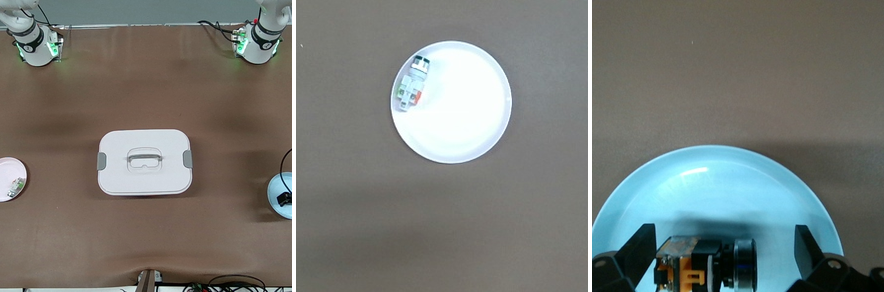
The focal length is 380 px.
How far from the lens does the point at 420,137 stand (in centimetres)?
60.2

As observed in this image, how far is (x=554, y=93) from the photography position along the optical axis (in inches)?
23.38

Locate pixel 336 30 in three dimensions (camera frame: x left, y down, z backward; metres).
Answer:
(0.162, -0.177, -0.602)

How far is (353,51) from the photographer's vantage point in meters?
0.60

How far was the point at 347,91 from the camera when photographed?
607 mm

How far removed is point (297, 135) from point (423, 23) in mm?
267

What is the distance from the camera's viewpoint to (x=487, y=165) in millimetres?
605

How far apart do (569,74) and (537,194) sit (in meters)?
0.19

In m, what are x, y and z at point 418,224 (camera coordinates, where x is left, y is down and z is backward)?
(0.038, 0.128, -0.616)

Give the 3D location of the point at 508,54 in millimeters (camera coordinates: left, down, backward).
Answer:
(-102, -140, -593)

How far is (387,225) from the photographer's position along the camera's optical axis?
2.028ft

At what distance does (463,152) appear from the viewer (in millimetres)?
601

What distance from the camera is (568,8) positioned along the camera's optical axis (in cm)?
58.5

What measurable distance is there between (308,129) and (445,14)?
0.28 m

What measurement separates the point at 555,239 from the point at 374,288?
0.31 metres

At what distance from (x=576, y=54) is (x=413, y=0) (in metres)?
0.26

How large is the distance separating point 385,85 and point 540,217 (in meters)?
0.32

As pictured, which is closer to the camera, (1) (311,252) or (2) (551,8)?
(2) (551,8)

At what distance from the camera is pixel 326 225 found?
2.041 ft
